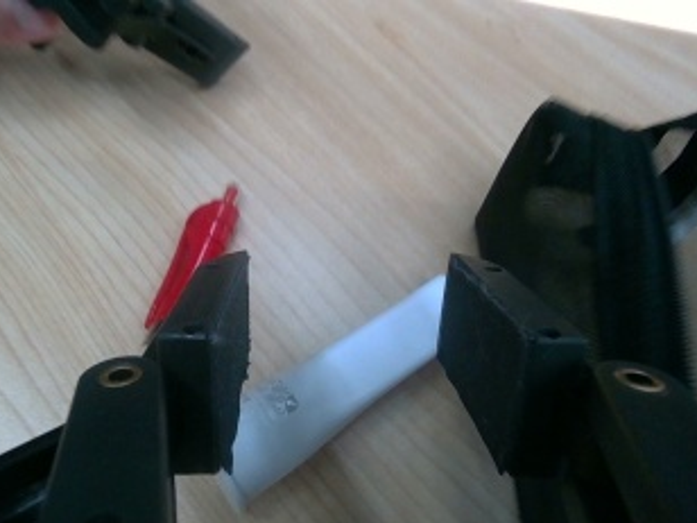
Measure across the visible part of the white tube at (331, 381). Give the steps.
Physical span ~ 2.0 cm
Edges: (314, 358), (357, 416)
Span in pixels = sqrt((357 - 314)**2 + (416 - 358)**2) = 72 px
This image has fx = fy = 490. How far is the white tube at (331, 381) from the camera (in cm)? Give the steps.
Distance = focal length * physical span / span in pixels = 490 * 2.0 / 72 = 13.6 cm
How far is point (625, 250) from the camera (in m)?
0.099
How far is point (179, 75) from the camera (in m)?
0.211
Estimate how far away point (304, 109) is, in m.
0.211
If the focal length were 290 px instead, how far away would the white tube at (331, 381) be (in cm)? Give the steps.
Distance = focal length * physical span / span in pixels = 290 * 2.0 / 72 = 8.1 cm
